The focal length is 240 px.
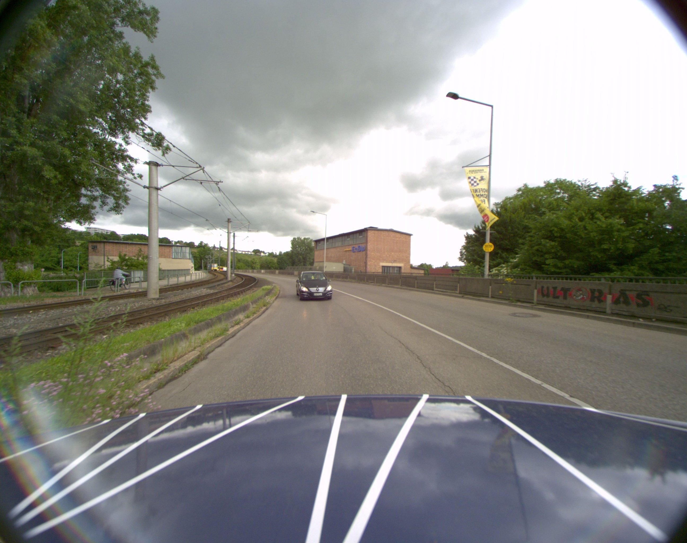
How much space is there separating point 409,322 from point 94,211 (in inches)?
762

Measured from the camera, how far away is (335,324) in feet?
25.4

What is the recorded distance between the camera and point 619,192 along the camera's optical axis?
12.6m

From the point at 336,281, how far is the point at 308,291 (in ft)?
56.2

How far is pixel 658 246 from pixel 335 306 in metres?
15.0

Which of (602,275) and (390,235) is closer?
(602,275)

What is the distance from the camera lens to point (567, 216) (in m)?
13.9

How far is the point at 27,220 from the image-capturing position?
12677 mm

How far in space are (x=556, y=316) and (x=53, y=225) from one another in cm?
2318

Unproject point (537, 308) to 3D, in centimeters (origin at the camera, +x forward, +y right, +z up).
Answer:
(838, 669, -119)

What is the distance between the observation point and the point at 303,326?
750cm

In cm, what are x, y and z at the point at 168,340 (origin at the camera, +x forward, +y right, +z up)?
(463, -338, -126)

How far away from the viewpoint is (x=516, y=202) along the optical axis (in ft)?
75.9

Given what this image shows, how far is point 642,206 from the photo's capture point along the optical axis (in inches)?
457

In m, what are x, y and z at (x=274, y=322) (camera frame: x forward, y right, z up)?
(8.13, -2.37, -1.63)

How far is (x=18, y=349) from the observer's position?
5.29 metres

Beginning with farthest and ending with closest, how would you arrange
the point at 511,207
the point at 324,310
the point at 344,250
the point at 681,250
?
1. the point at 344,250
2. the point at 511,207
3. the point at 681,250
4. the point at 324,310

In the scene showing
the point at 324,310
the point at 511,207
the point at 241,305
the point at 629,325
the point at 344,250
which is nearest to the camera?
the point at 629,325

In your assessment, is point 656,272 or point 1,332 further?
point 656,272

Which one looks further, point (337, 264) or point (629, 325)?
point (337, 264)

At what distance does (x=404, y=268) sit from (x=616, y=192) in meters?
34.9

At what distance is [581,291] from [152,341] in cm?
1134

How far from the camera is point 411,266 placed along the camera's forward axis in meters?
48.3
